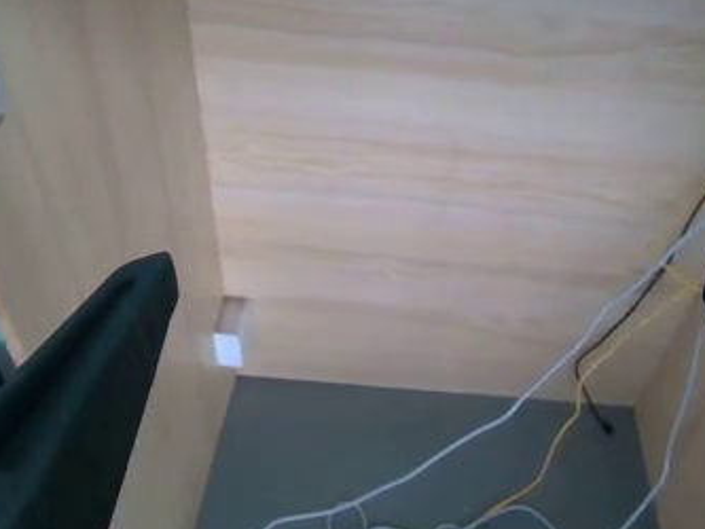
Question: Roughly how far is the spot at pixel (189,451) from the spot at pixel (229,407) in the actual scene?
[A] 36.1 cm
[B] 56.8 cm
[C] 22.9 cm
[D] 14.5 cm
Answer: [C]

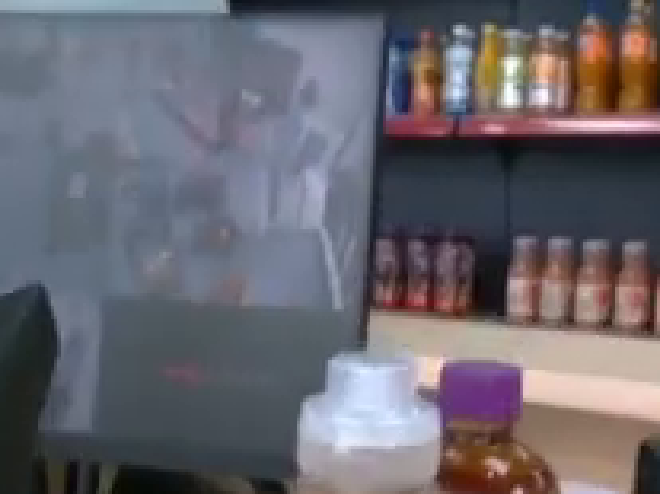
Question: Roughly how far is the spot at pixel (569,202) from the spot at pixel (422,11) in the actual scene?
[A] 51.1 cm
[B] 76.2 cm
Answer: [A]

